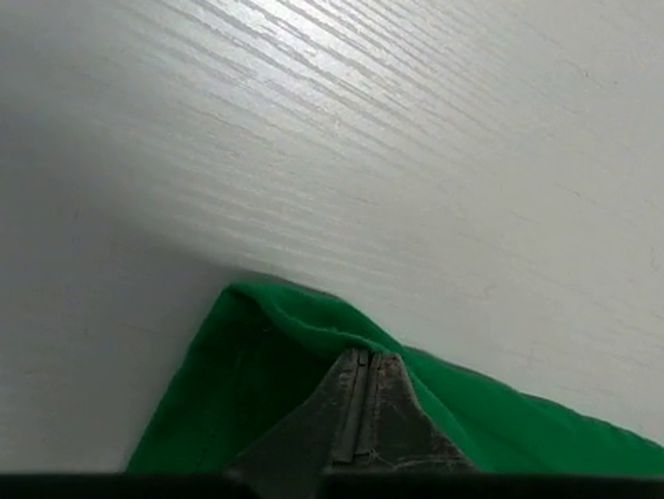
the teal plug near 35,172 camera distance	not in this picture
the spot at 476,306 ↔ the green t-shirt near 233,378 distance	8 centimetres
